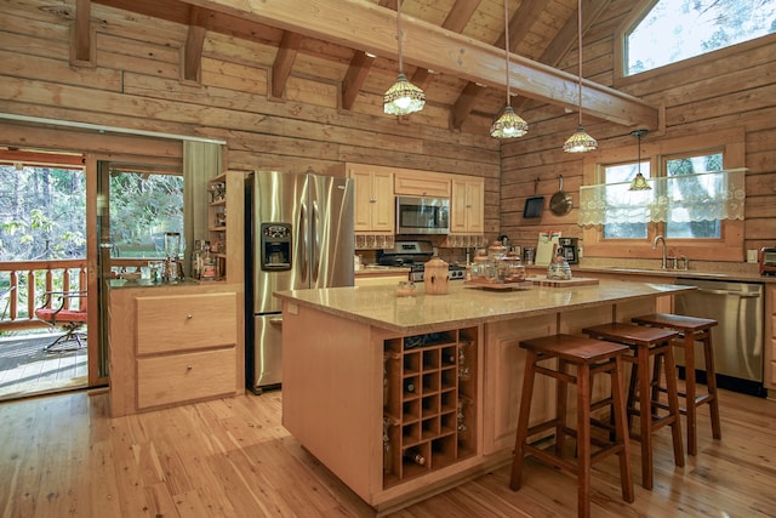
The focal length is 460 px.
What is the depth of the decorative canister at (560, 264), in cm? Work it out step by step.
Edge pixels: (559, 248), (559, 280)
Physical size ≈ 21.6 cm
Apparent size = 280 - 248 = 32 px
Distance from the camera = focal length · physical size / apparent size = 460 · 21.6 / 32 = 310.5 cm
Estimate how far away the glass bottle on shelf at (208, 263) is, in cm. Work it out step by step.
Edge pixels: (206, 241), (207, 280)
Physical size ≈ 31.3 cm
Apparent size = √((207 - 206)² + (280 - 241)²) = 39 px
Distance from the camera = focal length · physical size / apparent size = 460 · 31.3 / 39 = 369.2 cm
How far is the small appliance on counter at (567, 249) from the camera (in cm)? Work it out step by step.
Edge pixels: (571, 237), (571, 265)
Physical size ≈ 32.2 cm
Apparent size = 265 - 237 = 28 px
Distance from the camera = focal length · physical size / apparent size = 460 · 32.2 / 28 = 529.0 cm
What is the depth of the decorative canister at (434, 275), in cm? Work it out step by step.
Edge pixels: (435, 255), (435, 294)
Physical size ≈ 21.9 cm
Apparent size = 294 - 255 = 39 px
Distance from the camera = focal length · physical size / apparent size = 460 · 21.9 / 39 = 258.3 cm
